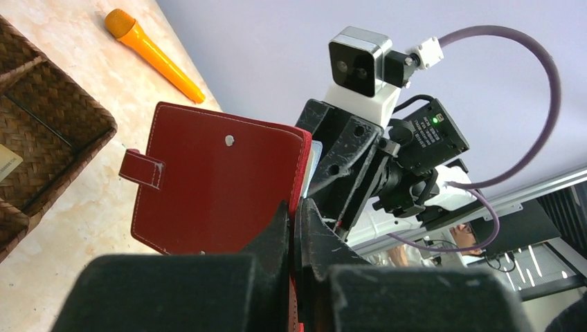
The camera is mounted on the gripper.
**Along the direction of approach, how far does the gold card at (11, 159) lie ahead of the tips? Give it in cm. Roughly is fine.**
12 cm.

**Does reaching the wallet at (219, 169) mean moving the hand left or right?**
Left.

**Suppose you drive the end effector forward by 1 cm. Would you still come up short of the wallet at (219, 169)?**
Yes.

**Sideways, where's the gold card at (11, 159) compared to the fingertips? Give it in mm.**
Left by 295 mm.

